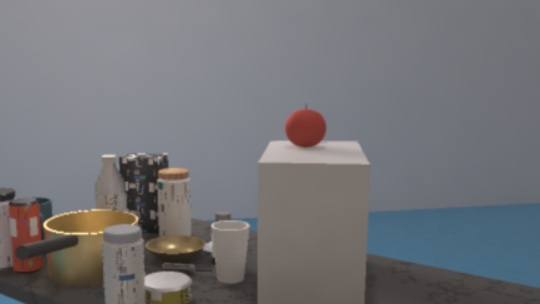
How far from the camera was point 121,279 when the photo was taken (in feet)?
2.78

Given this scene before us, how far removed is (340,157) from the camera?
3.107 feet

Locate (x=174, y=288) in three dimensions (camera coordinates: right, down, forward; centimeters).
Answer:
(-14.9, 21.5, 90.1)

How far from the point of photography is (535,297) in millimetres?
992

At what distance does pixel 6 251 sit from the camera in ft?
3.46

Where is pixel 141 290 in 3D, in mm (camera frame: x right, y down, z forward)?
(-196, 212, 869)

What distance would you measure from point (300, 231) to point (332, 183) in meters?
0.09

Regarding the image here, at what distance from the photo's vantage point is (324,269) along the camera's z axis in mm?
911

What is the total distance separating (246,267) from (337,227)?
27.2 centimetres

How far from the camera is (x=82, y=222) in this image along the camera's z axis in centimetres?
113.0

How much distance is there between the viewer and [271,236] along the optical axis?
91.0 cm

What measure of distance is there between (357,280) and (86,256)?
1.496 feet

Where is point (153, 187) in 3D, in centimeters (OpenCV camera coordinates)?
(-26.1, 8.2, 129.7)

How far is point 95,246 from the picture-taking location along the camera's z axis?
0.98m

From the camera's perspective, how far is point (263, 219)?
35.70 inches
